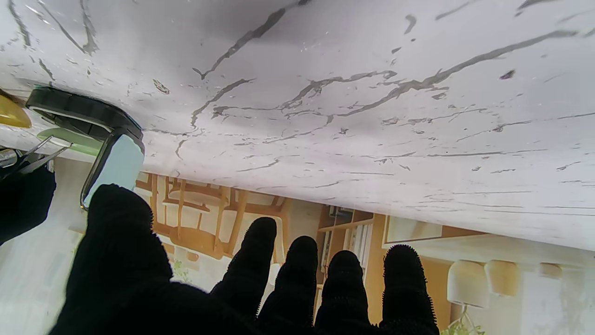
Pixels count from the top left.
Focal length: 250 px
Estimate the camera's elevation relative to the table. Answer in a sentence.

The camera is at 2.6 inches.

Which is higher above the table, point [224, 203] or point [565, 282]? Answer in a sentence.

It's point [565, 282].

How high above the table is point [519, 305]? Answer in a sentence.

It's 4.2 inches up.

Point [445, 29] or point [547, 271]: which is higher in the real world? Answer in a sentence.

It's point [547, 271].

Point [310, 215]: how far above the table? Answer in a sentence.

It's 0.8 inches up.

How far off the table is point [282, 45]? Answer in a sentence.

It's 0.0 inches up.

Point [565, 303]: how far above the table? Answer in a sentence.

It's 3.4 inches up.

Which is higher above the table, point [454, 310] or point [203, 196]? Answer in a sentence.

Point [454, 310] is higher.

